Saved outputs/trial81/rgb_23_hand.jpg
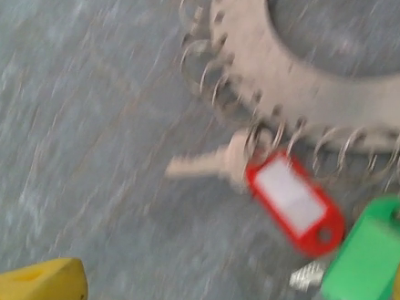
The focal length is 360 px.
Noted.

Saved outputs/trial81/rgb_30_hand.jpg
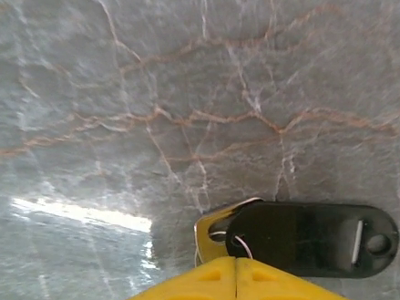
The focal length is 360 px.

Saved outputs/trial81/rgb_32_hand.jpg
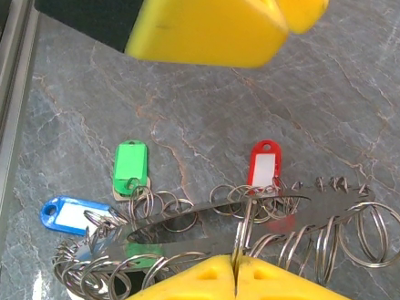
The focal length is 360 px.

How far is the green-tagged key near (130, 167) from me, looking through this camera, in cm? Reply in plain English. The depth of the green-tagged key near (130, 167) is 24.3 cm.
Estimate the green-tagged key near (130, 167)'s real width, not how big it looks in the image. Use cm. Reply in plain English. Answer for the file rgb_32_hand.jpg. Width-wise, the green-tagged key near (130, 167) comes in at 2.3 cm.
